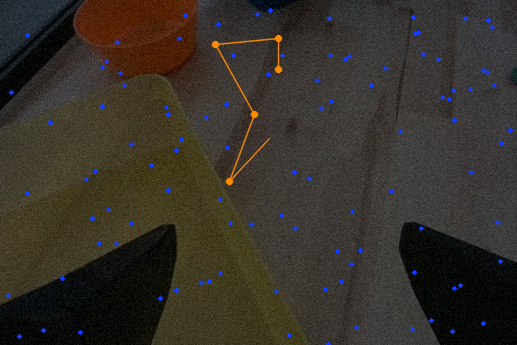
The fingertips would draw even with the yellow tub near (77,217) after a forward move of 5.3 inches.
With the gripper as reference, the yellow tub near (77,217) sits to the left.
